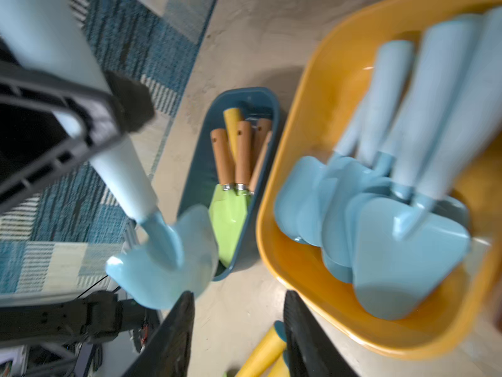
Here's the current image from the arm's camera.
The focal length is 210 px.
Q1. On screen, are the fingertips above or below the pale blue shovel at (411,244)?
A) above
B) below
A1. B

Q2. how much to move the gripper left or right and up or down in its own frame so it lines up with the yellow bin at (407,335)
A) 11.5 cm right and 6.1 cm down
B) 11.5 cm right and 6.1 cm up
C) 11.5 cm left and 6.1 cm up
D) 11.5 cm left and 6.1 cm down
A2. A

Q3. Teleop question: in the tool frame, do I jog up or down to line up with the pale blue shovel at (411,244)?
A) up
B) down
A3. B

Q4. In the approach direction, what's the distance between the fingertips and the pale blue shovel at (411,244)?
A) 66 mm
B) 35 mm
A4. A

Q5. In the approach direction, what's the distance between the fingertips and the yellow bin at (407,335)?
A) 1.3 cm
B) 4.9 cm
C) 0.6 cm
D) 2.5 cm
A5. D

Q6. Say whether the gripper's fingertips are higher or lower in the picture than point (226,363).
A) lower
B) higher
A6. B

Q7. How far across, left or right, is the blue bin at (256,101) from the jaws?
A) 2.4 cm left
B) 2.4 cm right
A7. B

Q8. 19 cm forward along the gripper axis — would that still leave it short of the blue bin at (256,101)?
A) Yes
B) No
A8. A

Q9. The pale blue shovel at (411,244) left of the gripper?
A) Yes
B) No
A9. B

